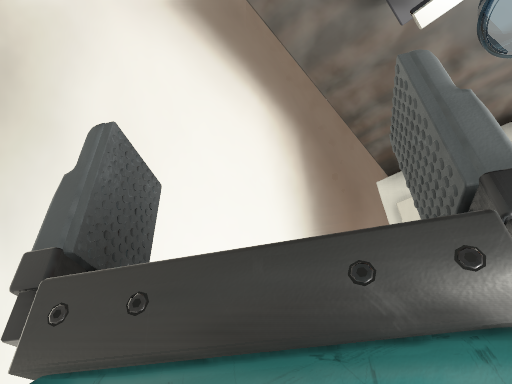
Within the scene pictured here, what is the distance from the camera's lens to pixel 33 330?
2.79 inches

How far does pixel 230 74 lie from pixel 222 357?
0.610 m

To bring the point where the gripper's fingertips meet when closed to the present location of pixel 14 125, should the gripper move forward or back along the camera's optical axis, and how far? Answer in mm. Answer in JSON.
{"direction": "forward", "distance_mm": 135}

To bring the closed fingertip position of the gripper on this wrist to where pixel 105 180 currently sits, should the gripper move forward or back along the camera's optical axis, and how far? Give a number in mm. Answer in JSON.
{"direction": "back", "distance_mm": 19}

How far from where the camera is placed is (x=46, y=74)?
0.307 m

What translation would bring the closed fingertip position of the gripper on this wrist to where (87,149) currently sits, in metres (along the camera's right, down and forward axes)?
(-0.056, 0.009, -0.015)

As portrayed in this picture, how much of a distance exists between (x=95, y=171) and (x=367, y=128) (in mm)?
444

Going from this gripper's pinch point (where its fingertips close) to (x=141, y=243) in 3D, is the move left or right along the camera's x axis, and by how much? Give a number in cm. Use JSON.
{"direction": "left", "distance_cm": 4.2}

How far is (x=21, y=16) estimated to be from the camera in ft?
1.022

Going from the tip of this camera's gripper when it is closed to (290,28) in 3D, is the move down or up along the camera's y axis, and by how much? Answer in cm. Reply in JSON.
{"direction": "up", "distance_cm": 15.2}

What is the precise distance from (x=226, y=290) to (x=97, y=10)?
0.440 meters

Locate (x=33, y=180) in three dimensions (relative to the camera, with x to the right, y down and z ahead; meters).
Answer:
(-0.164, -0.008, 0.258)

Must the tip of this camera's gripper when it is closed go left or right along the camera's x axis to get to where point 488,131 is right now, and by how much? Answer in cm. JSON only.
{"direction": "right", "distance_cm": 5.3}

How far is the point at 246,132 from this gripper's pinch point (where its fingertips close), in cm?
45.2

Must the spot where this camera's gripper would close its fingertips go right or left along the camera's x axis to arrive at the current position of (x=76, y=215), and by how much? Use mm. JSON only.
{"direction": "left", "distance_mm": 52}

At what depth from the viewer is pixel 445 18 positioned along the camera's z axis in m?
0.372

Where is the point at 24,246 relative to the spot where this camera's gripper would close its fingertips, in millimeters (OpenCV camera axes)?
(-156, 59, 105)

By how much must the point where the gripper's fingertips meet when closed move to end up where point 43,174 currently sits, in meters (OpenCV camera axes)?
(-0.163, 0.009, 0.137)

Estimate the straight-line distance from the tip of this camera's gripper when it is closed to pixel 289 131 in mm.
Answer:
624

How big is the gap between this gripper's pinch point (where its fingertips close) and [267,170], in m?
0.448
